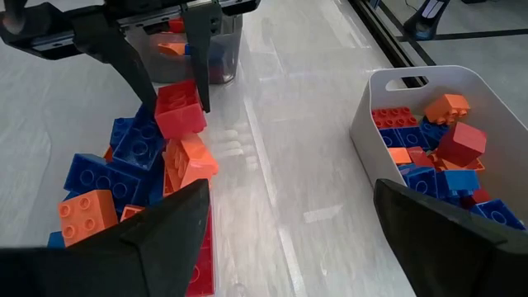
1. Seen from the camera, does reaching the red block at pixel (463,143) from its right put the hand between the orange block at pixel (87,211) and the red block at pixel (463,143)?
No
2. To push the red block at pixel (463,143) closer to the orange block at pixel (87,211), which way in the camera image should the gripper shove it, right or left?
Left
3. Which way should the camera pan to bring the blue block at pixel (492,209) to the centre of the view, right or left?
Right
